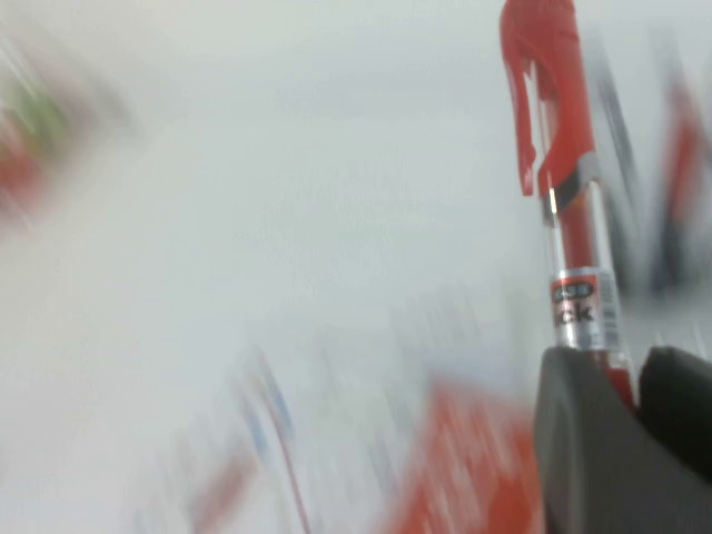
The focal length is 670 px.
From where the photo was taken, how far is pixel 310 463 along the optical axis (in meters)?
0.445

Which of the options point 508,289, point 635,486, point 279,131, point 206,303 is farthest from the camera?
point 279,131

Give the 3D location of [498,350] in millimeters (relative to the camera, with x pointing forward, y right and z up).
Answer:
(451, 102, -51)

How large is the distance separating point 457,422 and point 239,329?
226mm

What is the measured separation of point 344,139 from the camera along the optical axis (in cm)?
73.8

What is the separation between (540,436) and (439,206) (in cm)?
48.0

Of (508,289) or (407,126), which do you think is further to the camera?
(407,126)

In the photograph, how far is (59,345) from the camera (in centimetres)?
66.0

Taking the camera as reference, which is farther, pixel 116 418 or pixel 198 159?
pixel 198 159

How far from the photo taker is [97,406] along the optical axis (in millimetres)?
567

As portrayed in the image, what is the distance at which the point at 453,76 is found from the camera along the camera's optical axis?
0.681 metres

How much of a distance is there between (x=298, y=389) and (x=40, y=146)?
742 millimetres

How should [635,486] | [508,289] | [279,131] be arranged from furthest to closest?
1. [279,131]
2. [508,289]
3. [635,486]

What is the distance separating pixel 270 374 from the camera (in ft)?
1.710

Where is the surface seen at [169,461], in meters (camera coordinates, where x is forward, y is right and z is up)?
(0.488, -0.128, -0.135)

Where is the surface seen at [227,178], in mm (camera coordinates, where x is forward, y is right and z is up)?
(776, -138, 111)

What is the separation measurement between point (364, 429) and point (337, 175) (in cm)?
31.8

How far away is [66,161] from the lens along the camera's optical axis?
1.015m

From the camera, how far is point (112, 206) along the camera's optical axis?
843 mm

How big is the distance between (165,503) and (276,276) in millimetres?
221

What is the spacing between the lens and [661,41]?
1.766 ft

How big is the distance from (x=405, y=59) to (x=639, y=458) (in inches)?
27.55
